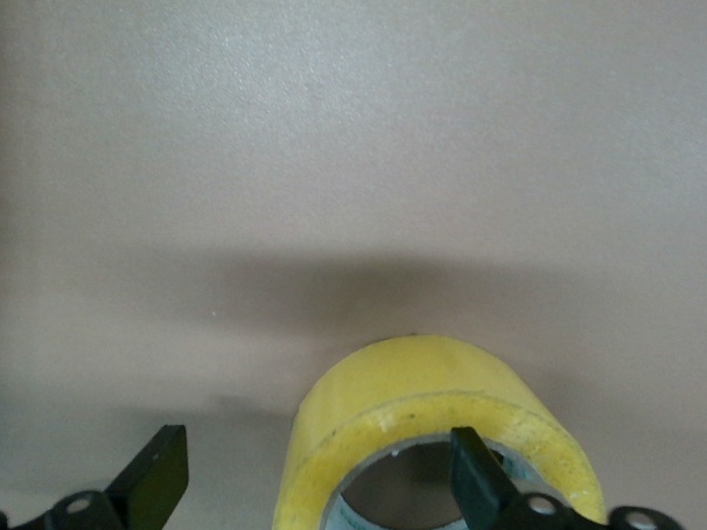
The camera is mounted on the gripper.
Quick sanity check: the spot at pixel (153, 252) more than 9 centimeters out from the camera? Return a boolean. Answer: true
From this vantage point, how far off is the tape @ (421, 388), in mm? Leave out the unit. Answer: 141
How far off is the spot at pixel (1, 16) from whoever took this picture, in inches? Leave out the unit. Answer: 6.1
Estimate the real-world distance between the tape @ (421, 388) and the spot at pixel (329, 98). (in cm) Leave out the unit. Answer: 10.6
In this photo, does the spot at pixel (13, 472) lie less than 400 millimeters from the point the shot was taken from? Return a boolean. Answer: true
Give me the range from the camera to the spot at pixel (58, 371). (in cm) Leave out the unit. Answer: 17.9
